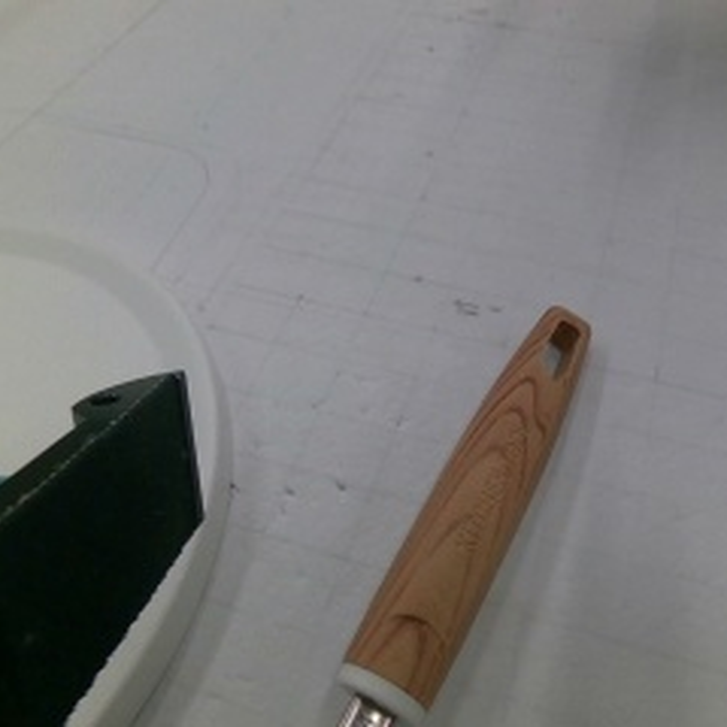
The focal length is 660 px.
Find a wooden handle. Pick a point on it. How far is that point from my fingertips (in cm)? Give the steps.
Where the fingertips would meet: at (501, 407), depth ≈ 11.4 cm
Wooden handle: at (419, 613), depth ≈ 14.0 cm
Ahead = object depth - fingertip depth = 14.0 - 11.4 = 2.6 cm
Right of the fingertips ≈ -1.5 cm
Down from the fingertips ≈ 4.6 cm
Total distance = √(ahead² + right² + down²) = √(2.6² + (-1.5)² + 4.6²) = 5.5 cm
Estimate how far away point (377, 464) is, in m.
0.18
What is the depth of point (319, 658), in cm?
15.4
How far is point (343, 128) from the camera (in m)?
0.28
